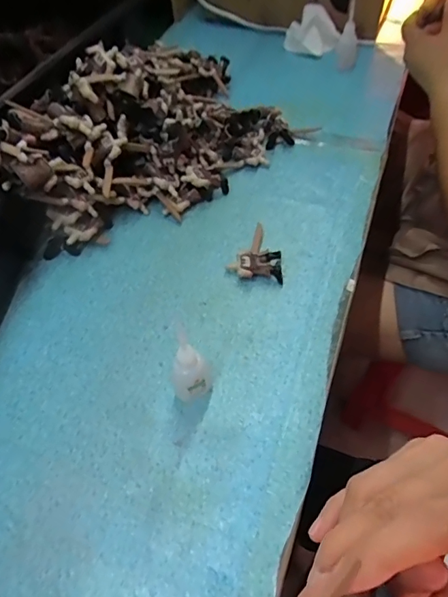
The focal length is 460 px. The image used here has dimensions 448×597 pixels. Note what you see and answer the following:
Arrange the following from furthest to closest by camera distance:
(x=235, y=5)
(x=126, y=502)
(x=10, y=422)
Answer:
(x=235, y=5) → (x=10, y=422) → (x=126, y=502)

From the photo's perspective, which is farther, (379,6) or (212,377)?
(379,6)

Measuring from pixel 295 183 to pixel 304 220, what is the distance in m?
0.064

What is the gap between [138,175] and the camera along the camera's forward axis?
1.809 feet

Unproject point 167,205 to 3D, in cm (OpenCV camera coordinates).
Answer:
(-6.7, -11.0, 54.6)

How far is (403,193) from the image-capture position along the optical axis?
0.827 meters

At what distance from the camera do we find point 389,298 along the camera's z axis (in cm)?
71.3

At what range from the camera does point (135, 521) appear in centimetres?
34.9

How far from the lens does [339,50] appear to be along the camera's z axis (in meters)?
0.737

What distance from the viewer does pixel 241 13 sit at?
78.3 centimetres

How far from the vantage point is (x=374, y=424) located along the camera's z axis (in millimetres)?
1052

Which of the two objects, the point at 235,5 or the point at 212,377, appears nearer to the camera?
the point at 212,377

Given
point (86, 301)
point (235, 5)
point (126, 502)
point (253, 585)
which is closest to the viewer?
point (253, 585)

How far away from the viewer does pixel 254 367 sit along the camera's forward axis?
42.6 centimetres

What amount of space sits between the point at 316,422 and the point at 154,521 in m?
0.154

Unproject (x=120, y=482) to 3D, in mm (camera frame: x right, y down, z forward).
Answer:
(-84, 149, 368)

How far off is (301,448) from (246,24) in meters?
0.725

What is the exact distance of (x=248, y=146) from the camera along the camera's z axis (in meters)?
0.594

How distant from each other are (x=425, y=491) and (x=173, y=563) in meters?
0.219

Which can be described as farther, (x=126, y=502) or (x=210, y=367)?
(x=210, y=367)

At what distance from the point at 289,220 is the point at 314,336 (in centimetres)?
16.5

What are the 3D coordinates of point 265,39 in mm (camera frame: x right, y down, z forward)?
(72, -448, 797)

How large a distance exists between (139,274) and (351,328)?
0.512 metres
